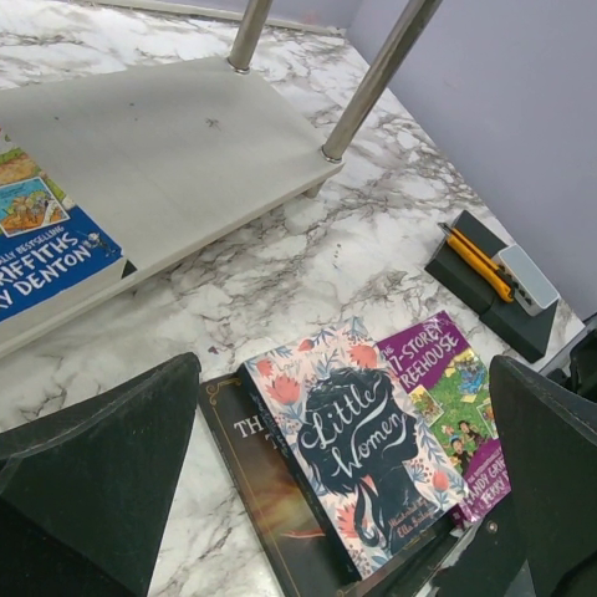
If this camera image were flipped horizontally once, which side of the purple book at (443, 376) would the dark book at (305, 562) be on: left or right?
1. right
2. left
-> 1. right
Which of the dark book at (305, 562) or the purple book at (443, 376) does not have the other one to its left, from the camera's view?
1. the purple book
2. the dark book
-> 2. the dark book
